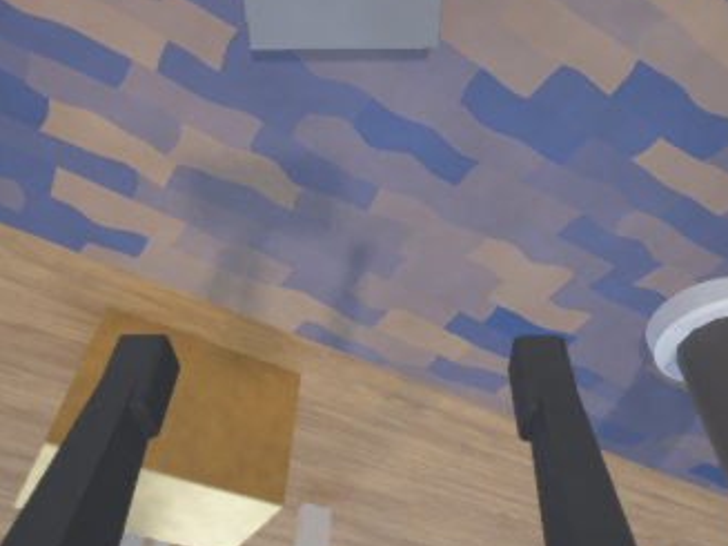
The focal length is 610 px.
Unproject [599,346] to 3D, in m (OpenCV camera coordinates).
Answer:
(0.167, 0.051, 0.427)

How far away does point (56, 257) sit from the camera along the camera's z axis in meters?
1.59

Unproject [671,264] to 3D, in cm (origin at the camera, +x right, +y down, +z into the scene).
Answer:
(19.1, -0.6, 36.8)

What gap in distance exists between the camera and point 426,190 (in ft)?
1.09

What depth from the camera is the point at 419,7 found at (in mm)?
238

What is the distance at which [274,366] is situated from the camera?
188.3 centimetres

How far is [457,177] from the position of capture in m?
0.33

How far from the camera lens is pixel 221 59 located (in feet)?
0.93

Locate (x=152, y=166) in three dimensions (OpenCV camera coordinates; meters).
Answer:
(-0.114, -0.059, 0.328)

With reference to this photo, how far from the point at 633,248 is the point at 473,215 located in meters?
0.10

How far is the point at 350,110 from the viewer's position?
0.982 ft

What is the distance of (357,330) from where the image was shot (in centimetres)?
42.3

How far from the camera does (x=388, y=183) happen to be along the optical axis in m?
0.33
